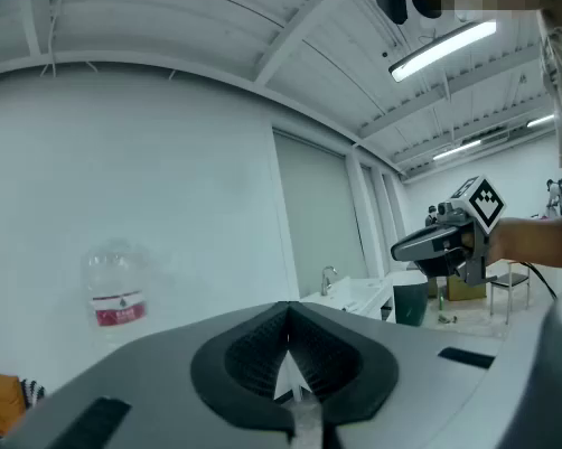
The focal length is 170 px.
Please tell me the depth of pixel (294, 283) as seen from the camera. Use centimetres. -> 130.8
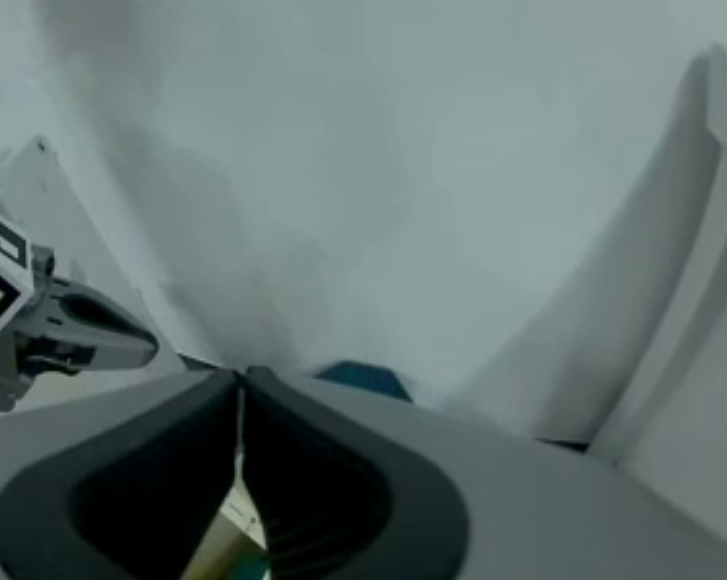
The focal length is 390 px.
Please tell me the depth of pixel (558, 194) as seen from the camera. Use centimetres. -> 41.7
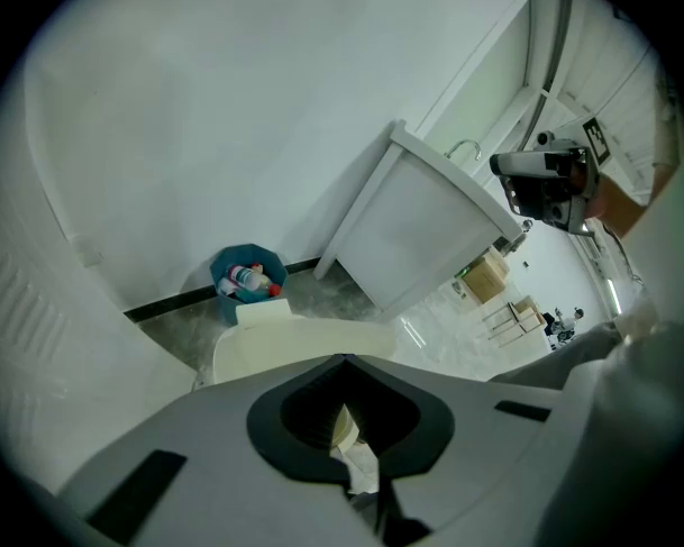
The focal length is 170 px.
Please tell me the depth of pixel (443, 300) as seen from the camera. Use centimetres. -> 148.1
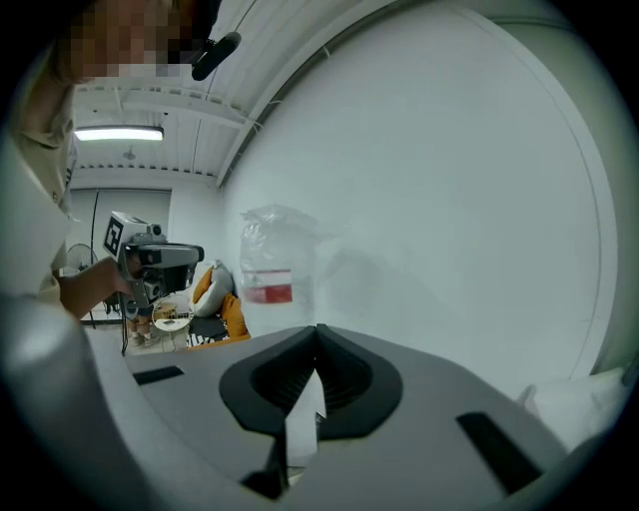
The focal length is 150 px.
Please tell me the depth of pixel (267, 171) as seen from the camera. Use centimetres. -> 120.8
